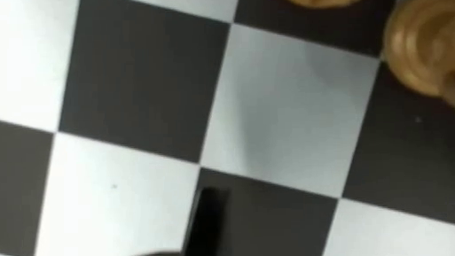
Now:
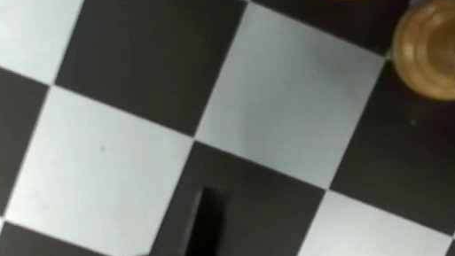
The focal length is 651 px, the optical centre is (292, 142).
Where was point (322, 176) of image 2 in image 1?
[332, 185]
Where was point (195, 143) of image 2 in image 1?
[201, 169]
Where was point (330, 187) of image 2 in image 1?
[342, 195]
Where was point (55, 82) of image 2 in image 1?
[59, 129]
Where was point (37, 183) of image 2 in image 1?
[59, 227]
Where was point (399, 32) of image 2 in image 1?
[388, 32]
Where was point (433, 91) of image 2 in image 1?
[430, 89]
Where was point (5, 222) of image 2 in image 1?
out of view
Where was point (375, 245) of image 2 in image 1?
[397, 247]
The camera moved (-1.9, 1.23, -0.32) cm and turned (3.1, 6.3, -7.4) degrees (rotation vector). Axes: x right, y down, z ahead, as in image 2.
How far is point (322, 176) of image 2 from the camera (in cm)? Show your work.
Match in image 1: (332, 185)
Lens distortion: small
With the camera's turn undone = (332, 185) rotated by (-3.1, -6.3, 7.4) degrees = (252, 221)
Parallax in x = 252 - 322 = -70 px
Pixels from centre = 252 - 292 = -40 px
Depth = (focal length * move right - pixels from centre * move ahead) / parallax = (651 * (-1.9) - (-40) * (-0.32)) / (-70) = (-1236.9 - 12.8) / (-70) = -1249.7 / (-70) = 17.9 cm
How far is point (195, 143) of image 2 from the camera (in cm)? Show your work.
Match in image 1: (201, 169)
Lens distortion: small
With the camera's turn undone = (201, 169) rotated by (-3.1, -6.3, 7.4) degrees = (121, 188)
Parallax in x = 121 - 195 = -74 px
Pixels from centre = 121 - 292 = -171 px
Depth = (focal length * move right - pixels from centre * move ahead) / parallax = (651 * (-1.9) - (-171) * (-0.32)) / (-74) = (-1236.9 - 54.72) / (-74) = -1291.62 / (-74) = 17.5 cm
